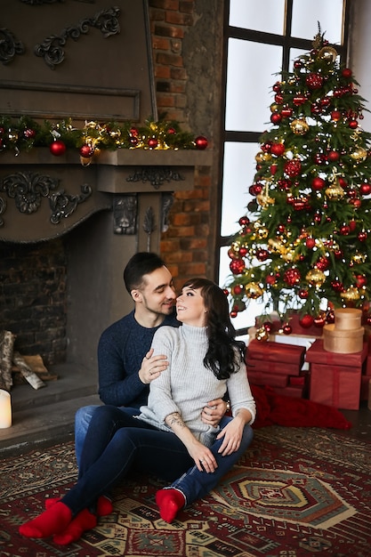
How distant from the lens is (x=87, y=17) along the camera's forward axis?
13.1 ft

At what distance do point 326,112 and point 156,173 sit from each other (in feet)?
4.16

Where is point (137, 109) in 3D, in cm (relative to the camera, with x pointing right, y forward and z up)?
(-27, 430, 94)

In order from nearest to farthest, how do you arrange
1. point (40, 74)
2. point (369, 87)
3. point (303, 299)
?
1. point (40, 74)
2. point (303, 299)
3. point (369, 87)

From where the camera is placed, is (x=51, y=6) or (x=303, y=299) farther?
(x=303, y=299)

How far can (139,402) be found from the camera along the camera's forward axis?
323 centimetres

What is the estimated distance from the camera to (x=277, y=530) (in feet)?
9.20

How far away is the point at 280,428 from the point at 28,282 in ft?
5.34

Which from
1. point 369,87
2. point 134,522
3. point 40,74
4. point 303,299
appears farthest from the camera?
point 369,87

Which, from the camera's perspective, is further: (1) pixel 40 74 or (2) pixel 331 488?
(1) pixel 40 74

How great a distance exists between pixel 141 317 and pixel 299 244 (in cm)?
152

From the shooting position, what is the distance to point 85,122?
12.9 feet

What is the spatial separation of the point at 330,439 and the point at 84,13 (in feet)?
8.19

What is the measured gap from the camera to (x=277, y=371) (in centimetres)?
436

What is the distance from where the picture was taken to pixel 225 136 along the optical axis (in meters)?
5.54

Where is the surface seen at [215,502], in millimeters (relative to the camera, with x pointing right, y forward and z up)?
(118, 3020, -874)

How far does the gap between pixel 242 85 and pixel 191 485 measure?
3.52 meters

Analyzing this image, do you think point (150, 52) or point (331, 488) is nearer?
point (331, 488)

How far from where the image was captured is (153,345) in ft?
9.98

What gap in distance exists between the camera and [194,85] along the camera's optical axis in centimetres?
504

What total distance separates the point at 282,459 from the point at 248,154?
9.48ft

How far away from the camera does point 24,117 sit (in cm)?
364

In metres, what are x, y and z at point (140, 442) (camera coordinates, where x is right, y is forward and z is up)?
(-0.17, 2.84, -0.60)
